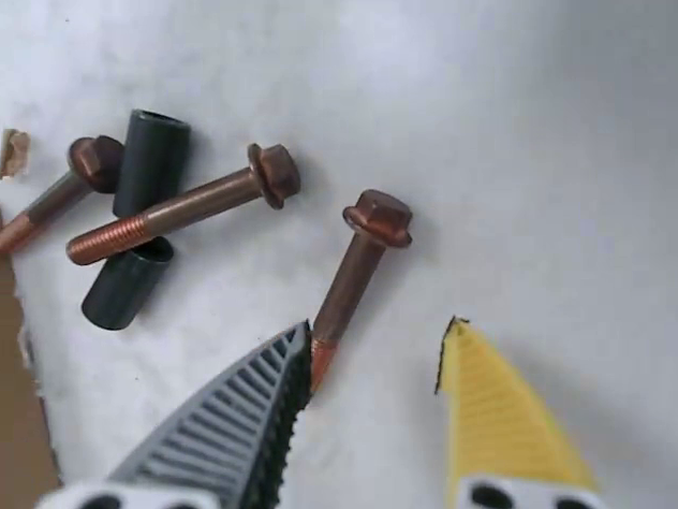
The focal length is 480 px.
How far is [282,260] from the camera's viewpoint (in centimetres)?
16.8

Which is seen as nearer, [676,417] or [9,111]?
[676,417]

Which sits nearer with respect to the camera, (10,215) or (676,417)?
(676,417)

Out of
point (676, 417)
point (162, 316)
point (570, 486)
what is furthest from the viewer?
point (162, 316)

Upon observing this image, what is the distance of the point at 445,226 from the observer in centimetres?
14.8

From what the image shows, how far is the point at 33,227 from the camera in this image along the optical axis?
19.5 cm

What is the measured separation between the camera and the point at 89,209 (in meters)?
0.192

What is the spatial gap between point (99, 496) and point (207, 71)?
14.0 cm

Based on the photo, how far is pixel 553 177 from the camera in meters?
0.137

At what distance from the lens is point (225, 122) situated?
17.0 cm

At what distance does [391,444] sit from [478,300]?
0.057 meters

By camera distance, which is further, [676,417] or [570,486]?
[676,417]

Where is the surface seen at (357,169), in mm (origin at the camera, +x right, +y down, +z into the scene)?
(6, -27, 156)

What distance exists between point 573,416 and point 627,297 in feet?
0.124

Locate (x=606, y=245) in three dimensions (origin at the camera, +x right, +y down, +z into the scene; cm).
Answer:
(7.4, -0.3, 13.4)

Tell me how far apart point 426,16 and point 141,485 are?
13.9 cm

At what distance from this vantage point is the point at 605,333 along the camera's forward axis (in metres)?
0.137

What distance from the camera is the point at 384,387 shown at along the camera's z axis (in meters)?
0.161

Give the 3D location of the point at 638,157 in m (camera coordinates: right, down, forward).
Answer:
(0.080, -0.026, 0.129)

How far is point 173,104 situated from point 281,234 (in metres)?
0.063

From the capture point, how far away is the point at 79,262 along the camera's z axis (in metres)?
0.166

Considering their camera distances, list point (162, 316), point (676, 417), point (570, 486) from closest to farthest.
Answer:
point (570, 486), point (676, 417), point (162, 316)

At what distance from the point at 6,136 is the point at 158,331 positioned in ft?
0.331
